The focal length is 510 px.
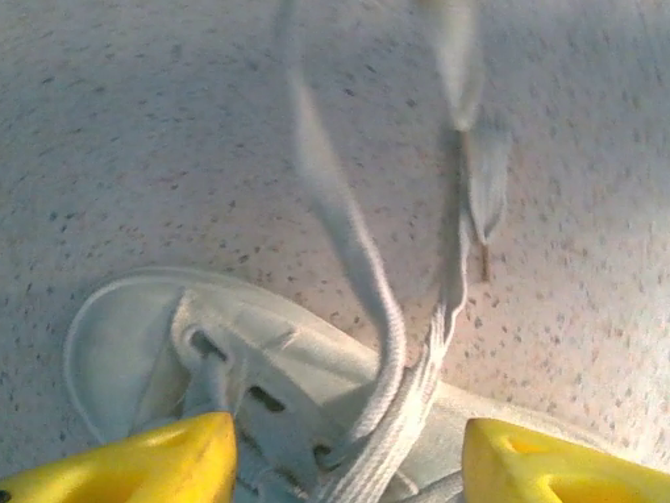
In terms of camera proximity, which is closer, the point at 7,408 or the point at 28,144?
the point at 7,408

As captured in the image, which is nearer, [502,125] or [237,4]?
[502,125]

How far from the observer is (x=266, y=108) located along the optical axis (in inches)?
10.34

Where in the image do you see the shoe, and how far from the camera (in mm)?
(137, 339), 195 mm

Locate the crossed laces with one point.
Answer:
(374, 423)

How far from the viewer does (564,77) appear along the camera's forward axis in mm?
247

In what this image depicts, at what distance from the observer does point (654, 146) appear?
0.235m

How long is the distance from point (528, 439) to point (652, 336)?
0.582ft

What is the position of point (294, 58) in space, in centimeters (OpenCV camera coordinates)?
(-2.1, -10.0, 26.6)

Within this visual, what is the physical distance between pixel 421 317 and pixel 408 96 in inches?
4.29

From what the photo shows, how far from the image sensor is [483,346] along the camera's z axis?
8.98 inches

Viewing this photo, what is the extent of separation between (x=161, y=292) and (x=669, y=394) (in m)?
0.216

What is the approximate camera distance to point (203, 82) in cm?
27.0

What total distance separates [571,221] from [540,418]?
0.293 ft

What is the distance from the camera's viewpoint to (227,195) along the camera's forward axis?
0.257 metres

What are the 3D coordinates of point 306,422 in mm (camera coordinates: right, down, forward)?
(-10, 56, 169)

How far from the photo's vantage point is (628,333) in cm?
22.1

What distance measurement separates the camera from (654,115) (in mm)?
238

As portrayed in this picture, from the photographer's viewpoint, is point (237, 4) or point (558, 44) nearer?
point (558, 44)
